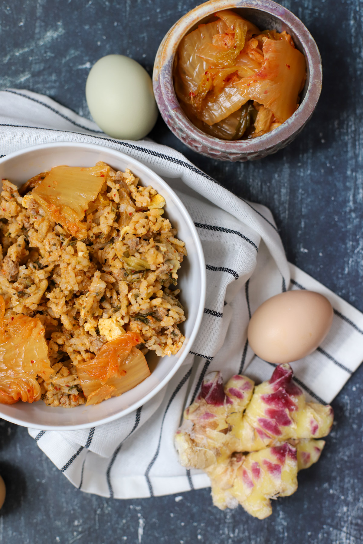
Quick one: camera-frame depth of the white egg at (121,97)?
~0.365 m

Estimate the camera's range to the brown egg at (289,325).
~0.373 m

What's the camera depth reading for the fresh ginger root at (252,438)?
~0.394 m

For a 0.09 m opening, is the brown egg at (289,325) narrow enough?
yes

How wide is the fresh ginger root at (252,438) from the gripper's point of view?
~0.099 m

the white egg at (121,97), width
~0.042 m

